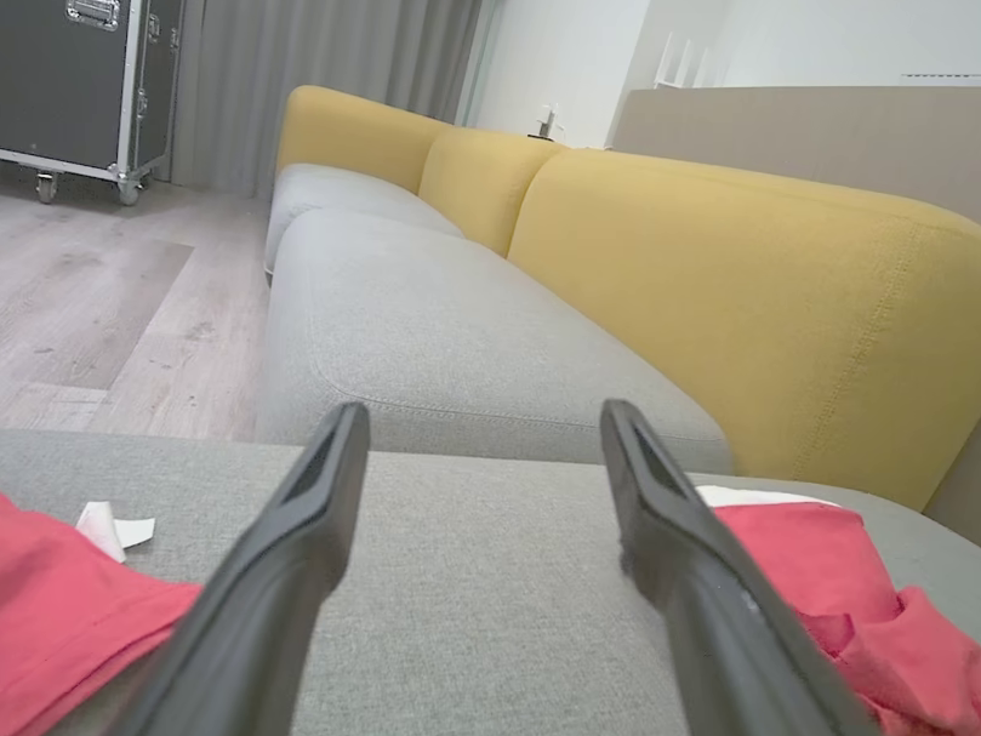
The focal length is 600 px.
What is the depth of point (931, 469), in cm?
80.5
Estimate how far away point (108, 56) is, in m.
1.977
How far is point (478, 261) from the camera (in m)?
1.294
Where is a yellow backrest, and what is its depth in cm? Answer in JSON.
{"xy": [816, 300], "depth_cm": 73.9}
